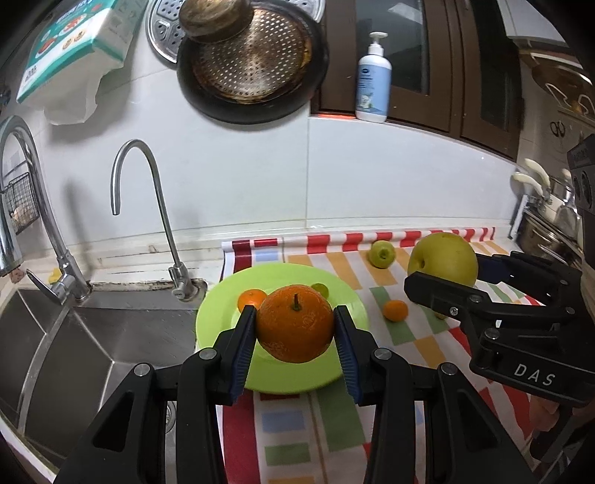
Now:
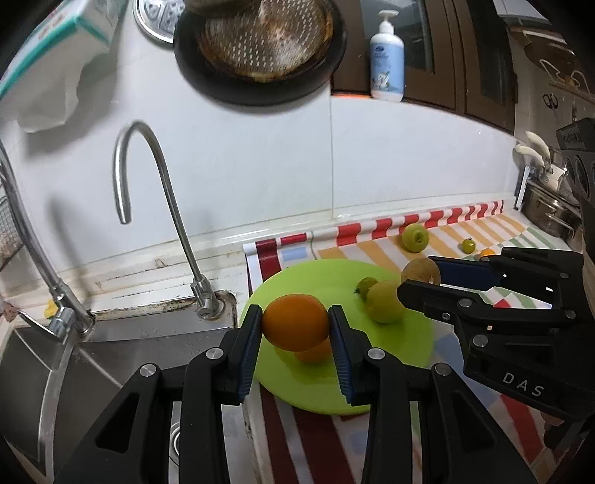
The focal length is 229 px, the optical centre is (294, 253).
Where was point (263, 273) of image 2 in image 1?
[235, 269]
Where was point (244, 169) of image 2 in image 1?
[227, 177]
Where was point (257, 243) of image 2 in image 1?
[234, 242]
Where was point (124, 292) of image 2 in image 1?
[119, 269]
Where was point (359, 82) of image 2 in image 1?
[345, 102]
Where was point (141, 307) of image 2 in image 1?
[131, 284]
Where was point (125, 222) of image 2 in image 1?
[116, 213]
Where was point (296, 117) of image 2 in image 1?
[275, 134]
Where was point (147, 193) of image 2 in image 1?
[147, 189]
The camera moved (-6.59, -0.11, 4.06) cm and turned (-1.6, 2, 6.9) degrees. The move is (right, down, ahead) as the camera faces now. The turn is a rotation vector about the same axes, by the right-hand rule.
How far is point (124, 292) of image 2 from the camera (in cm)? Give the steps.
In image 1: (119, 269)
Lens distortion: too large to triangulate
Estimated depth: about 32.5 cm
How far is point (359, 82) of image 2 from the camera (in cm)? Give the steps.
In image 1: (345, 102)
Lens distortion: too large to triangulate
Estimated depth: about 31.6 cm
